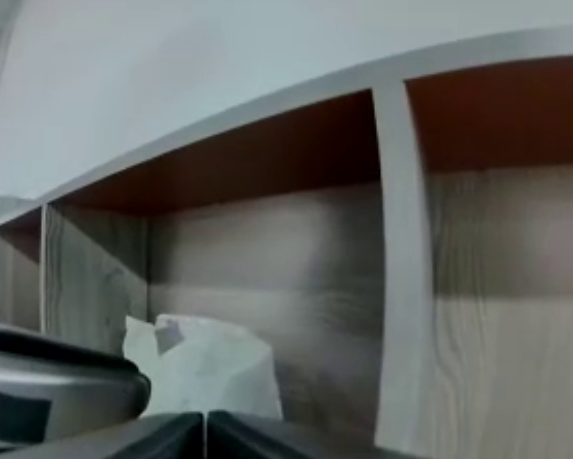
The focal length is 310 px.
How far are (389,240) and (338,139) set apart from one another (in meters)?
0.076

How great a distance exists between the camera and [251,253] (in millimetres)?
290

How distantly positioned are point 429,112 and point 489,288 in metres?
0.131

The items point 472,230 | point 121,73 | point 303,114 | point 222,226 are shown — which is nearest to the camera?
point 303,114

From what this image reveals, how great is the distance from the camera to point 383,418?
9.8 centimetres

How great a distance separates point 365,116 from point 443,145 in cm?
6.1

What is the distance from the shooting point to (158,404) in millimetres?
195

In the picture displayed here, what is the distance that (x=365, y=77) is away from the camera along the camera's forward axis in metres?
0.116

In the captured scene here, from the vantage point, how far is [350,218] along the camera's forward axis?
0.252 metres

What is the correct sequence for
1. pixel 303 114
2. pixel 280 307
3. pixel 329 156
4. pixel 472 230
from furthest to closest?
pixel 280 307, pixel 472 230, pixel 329 156, pixel 303 114

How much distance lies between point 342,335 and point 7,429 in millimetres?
223

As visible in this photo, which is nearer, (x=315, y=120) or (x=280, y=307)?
(x=315, y=120)

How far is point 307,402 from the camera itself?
245 mm

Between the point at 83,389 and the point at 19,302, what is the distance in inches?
20.22

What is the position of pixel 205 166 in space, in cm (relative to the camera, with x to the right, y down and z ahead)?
(-5.0, -4.1, 19.4)

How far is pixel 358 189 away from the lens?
0.826ft

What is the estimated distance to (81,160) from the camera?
1.535ft

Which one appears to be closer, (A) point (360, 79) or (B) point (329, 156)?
(A) point (360, 79)

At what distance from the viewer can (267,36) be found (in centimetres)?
30.3

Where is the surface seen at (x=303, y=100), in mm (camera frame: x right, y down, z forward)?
(8, -53, 127)

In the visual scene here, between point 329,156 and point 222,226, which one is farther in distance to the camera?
point 222,226

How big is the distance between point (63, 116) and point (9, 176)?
441 millimetres

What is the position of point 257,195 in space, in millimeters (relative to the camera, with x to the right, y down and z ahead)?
(-25, -31, 285)
